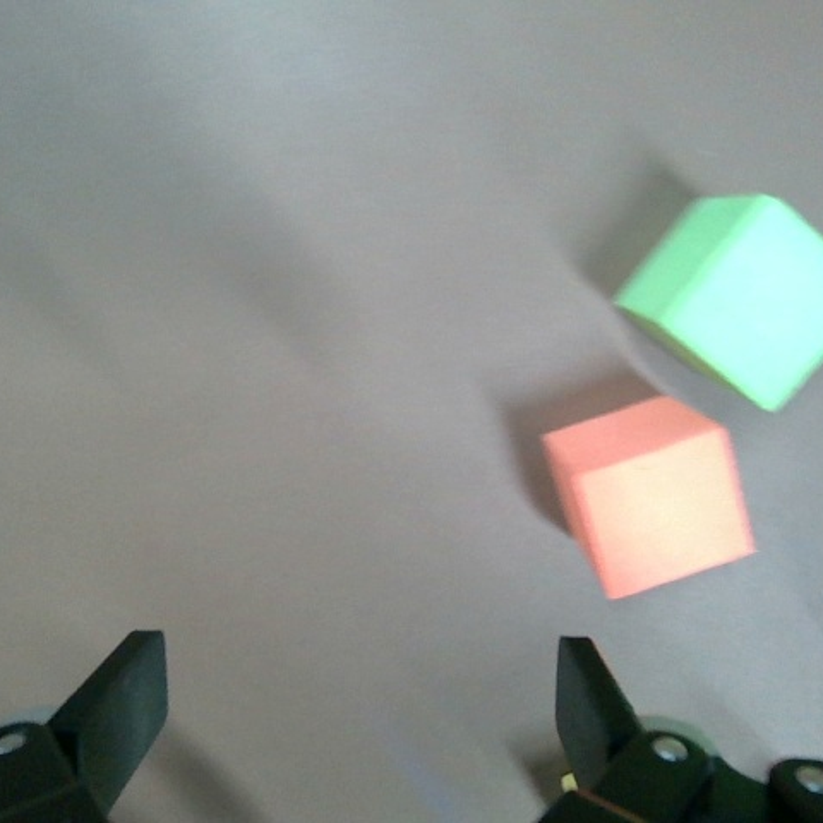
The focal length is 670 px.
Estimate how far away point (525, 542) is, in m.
0.34
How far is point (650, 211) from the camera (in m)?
0.30
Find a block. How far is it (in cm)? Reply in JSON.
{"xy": [744, 290], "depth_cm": 25.0}
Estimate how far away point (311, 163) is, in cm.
29.0
